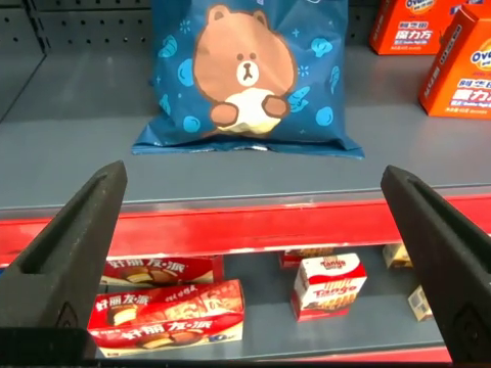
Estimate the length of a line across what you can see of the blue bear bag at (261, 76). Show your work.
Real size ≈ 15.7 cm
Edges: (153, 75), (343, 78)
Size in pixels = sqrt((343 - 153)^2 + (78 - 75)^2) = 190 px
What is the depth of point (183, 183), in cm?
27.5
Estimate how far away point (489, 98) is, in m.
0.326
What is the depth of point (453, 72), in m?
0.313
